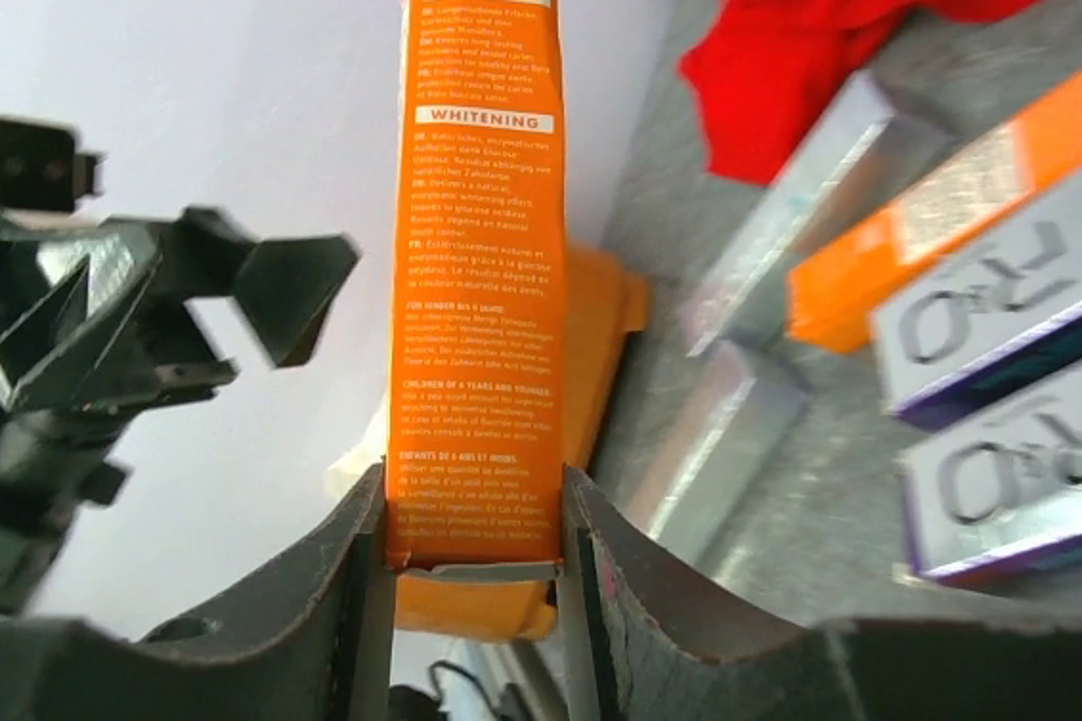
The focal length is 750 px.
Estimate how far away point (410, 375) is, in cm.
12.6
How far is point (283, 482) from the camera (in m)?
0.820
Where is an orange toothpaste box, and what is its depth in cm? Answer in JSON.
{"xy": [1056, 134], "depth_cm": 25.1}
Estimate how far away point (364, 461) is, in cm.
80.3
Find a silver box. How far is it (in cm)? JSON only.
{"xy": [865, 150], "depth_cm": 34.2}
